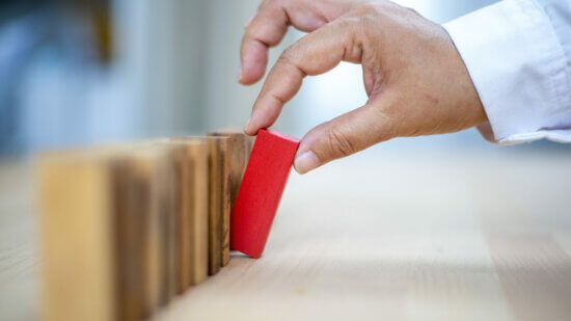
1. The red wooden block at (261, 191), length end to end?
6.8 cm.
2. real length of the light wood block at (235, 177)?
7.7 cm.
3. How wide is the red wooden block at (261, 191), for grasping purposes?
2.3 cm.
